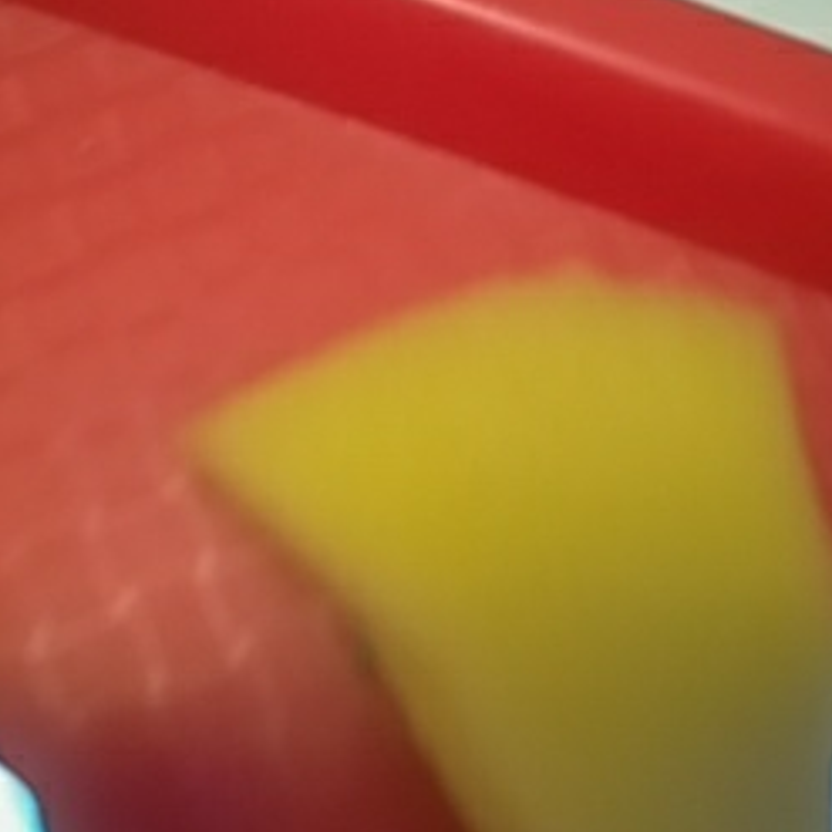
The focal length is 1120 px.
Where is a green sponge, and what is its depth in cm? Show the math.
Position in the image: (581, 618)
Opposite edges: (439, 776), (821, 500)
Apparent size = √((821 − 439)² + (776 − 500)²) = 471 px
True size ≈ 4.6 cm
Distance from the camera = focal length × true size / apparent size = 1120 × 4.6 / 471 = 10.9 cm
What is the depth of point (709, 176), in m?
0.111
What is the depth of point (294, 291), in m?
0.113
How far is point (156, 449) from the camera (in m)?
0.107
